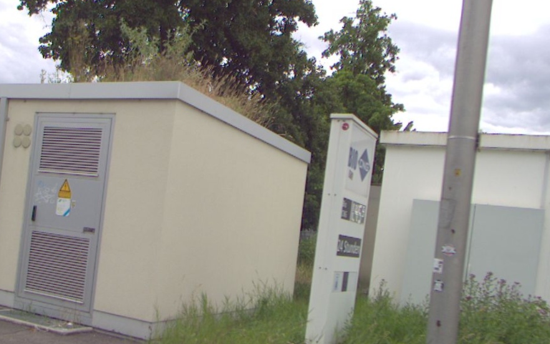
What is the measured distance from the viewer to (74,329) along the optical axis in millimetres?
6607

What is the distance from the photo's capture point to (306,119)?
17.9 metres

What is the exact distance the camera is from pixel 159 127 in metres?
6.89

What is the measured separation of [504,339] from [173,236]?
3552mm

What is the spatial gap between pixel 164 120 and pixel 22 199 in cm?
226

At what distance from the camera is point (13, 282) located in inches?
292

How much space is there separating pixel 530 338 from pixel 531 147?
4.65 meters

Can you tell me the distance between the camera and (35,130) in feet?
24.8

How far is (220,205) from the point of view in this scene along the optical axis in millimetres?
8056

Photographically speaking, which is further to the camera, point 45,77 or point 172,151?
point 45,77

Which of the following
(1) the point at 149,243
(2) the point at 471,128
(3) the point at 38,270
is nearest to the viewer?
(2) the point at 471,128

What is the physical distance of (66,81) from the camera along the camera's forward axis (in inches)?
344

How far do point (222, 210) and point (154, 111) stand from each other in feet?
5.92

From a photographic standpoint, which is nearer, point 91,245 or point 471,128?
point 471,128

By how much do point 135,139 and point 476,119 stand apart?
378cm

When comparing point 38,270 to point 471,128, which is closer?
point 471,128

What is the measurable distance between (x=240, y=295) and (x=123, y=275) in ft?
7.90

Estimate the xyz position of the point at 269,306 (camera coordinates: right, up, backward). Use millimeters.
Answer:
(-69, -1587, -7530)

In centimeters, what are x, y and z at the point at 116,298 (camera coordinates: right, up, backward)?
(-182, -139, -682)

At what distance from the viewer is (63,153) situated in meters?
7.36

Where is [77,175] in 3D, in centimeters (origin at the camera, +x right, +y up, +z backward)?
(-239, -2, -722)

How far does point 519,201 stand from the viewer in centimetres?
1030

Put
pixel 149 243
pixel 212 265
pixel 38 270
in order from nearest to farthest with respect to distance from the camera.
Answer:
pixel 149 243, pixel 38 270, pixel 212 265
